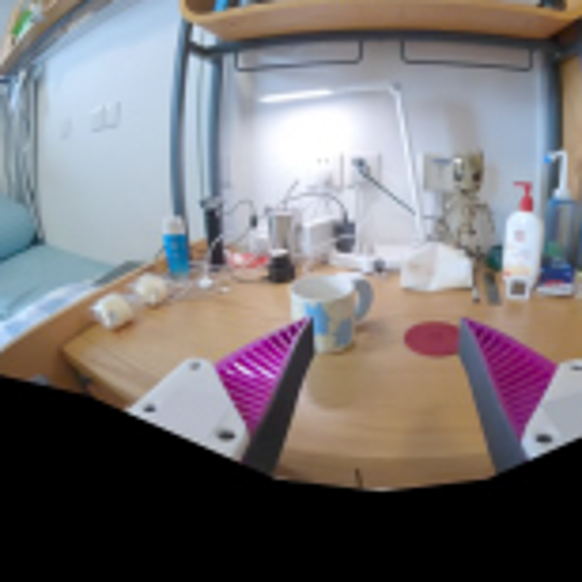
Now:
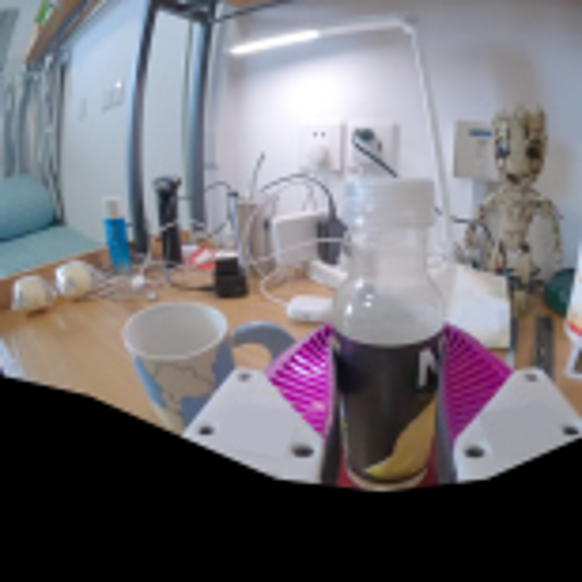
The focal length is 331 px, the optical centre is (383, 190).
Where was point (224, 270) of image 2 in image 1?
[279, 263]
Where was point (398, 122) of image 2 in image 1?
[381, 153]
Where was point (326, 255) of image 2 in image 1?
[343, 246]
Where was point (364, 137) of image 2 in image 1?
[359, 164]
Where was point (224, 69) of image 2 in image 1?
[235, 105]
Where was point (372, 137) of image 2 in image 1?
[364, 164]
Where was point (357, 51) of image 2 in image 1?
[350, 100]
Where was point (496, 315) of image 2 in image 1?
[464, 268]
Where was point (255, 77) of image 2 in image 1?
[264, 114]
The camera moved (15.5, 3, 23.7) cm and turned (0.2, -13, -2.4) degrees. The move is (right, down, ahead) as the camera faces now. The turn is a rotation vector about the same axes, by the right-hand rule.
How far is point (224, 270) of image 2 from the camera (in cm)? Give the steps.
Same point in image 1: (279, 263)
Lens distortion: too large to triangulate
Depth ≈ 40.6 cm
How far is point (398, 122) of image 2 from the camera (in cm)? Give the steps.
Same point in image 1: (381, 153)
Lens distortion: small
Corrected for the turn = (381, 153) rotated by (-0.2, 13, 2.4) degrees = (459, 155)
Shift in x = 459 − 398 = 61 px
Pixels from centre = 459 − 383 = 76 px
Depth = (focal length × move right − pixels from centre × move ahead) / shift = (331 × 15.5 − 76 × 23.7) / 61 = (5130.5 − 1801.2) / 61 = 3329.3 / 61 = 54.6 cm
